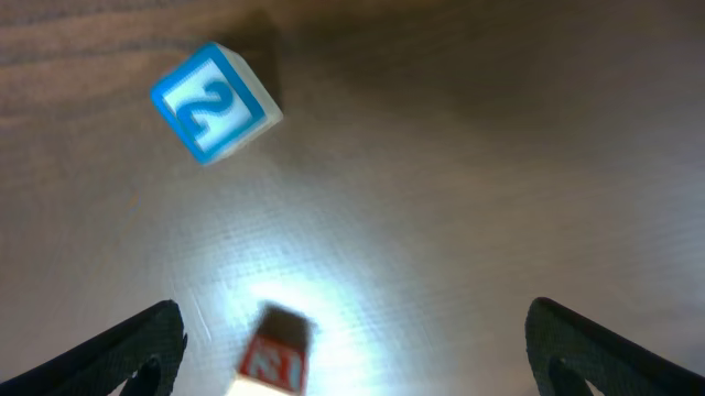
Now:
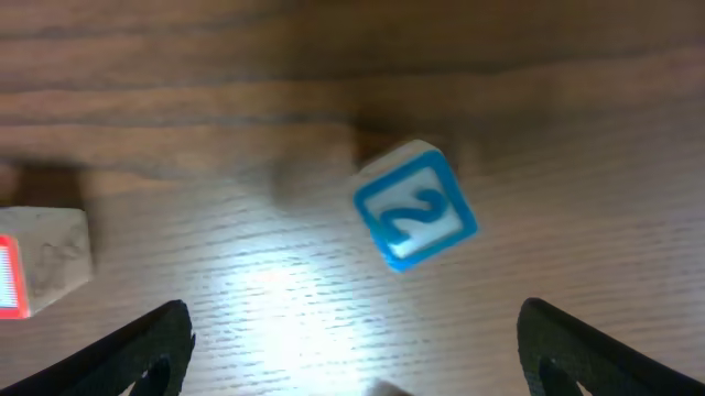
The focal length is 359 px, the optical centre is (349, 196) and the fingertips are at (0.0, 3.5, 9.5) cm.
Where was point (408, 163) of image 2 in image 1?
[191, 57]
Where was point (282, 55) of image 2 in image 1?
out of view
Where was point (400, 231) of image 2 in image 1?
[199, 124]
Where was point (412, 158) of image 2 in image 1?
[194, 53]
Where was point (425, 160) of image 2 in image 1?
[205, 53]
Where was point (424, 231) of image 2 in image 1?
[220, 123]
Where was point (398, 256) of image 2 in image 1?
[202, 151]
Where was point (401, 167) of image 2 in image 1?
[187, 62]
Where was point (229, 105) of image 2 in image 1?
[67, 39]
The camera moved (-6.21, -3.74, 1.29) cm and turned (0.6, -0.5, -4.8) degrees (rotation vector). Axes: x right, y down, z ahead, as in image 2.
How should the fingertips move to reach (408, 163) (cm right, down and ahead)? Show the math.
In image 1: (191, 57)
Lens distortion: small
Without the rotation = (191, 57) rotated by (-0.6, 0.5, 4.8) degrees = (207, 49)
Parallax in x = 207 - 408 = -201 px
Pixels from centre = 207 - 349 = -142 px
Depth = (focal length * move right - pixels from centre * move ahead) / parallax = (359 * (-6.21) - (-142) * 1.29) / (-201) = (-2229.39 - (-183.18)) / (-201) = -2046.21 / (-201) = 10.2 cm
Right of the camera = (x - centre x) * depth / focal length = (408 - 349) * 10.2 / 359 = 1.7 cm
Down from the camera = (y - centre y) * depth / focal length = (163 - 196) * 10.2 / 359 = -0.9 cm
Offset = (right, down, depth) - fingertips = (1.7, -0.9, 10.2) - (0.0, 3.5, 9.5) = (1.7, -4.4, 0.7) cm
If I closed now, would that point be between the fingertips? no
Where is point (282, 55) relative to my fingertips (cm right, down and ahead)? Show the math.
In image 1: out of view, so can't triangulate
Depth by eye ≈ 12.7 cm
Right of the camera = (x - centre x) * depth / focal length = (282 - 349) * 12.7 / 359 = -2.4 cm
Down from the camera = (y - centre y) * depth / focal length = (55 - 196) * 12.7 / 359 = -5.0 cm
Offset = (right, down, depth) - fingertips = (-2.4, -5.0, 12.7) - (0.0, 3.5, 9.5) = (-2.4, -8.5, 3.2) cm
If I closed now, would that point be between the fingertips? no
